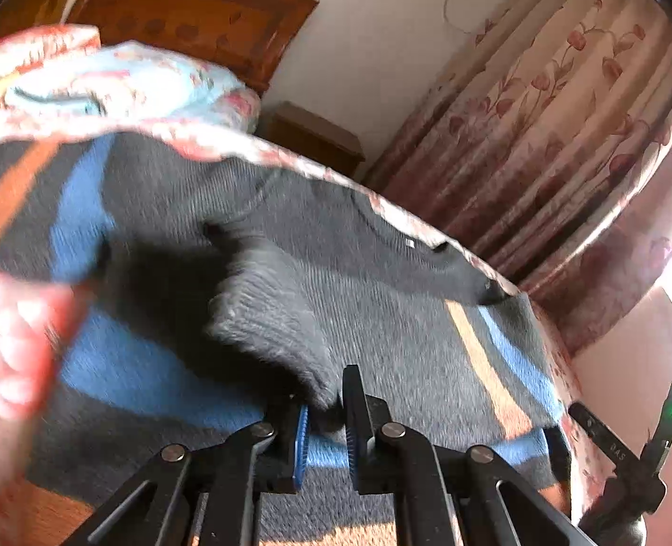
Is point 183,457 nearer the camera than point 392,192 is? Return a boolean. True
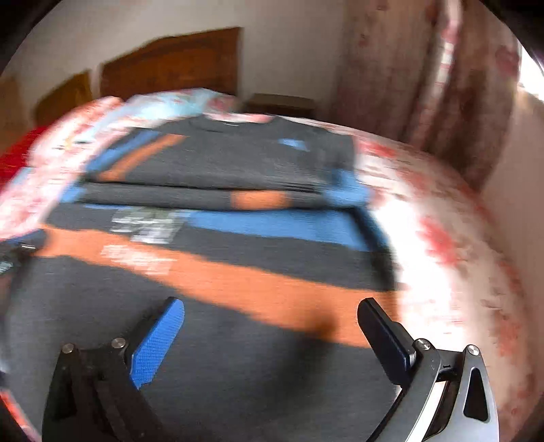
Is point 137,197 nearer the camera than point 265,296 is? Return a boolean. False
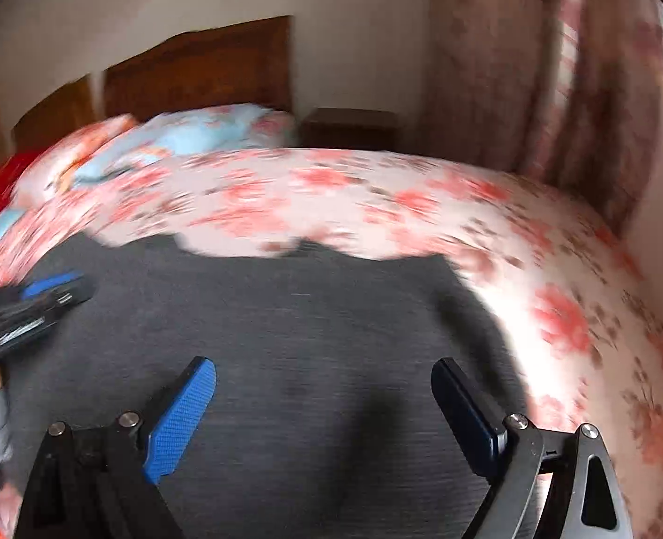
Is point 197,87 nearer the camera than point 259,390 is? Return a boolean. False
